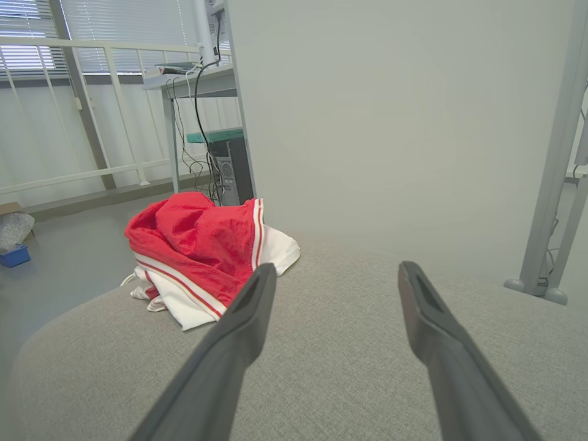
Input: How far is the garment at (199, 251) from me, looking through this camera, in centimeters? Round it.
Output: It's 39 centimeters away.
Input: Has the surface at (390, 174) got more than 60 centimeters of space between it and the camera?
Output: Yes
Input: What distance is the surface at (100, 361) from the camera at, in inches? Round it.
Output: I'd say 13 inches.
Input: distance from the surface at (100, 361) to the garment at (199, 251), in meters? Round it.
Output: I'd say 0.15 meters.
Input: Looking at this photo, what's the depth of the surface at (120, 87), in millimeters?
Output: 2722 millimeters or so.
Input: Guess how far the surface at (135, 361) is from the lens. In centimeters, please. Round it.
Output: Somewhere near 33 centimeters.
